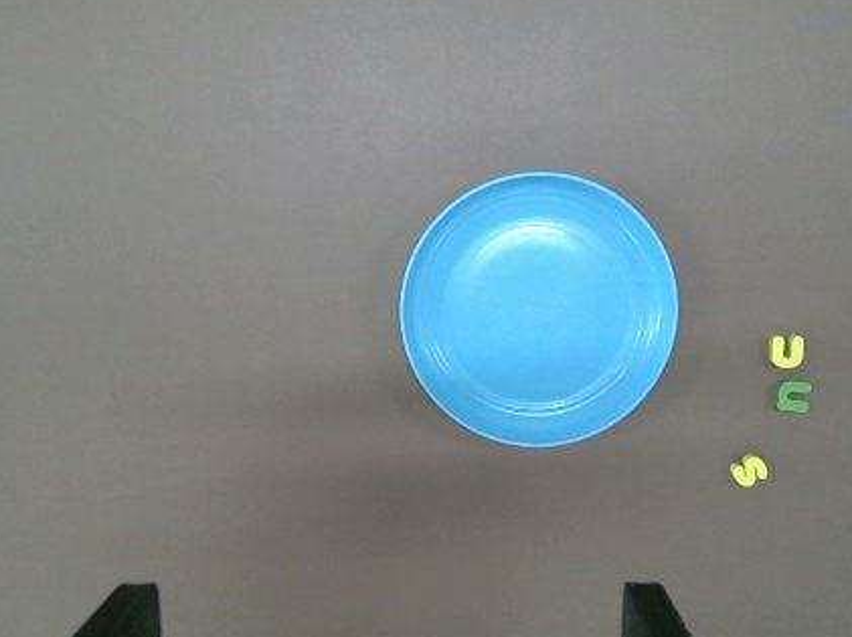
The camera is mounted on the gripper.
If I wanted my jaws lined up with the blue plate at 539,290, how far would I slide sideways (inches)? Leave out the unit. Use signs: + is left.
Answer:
-3.1
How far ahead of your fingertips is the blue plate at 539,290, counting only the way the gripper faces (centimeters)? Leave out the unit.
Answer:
41.6
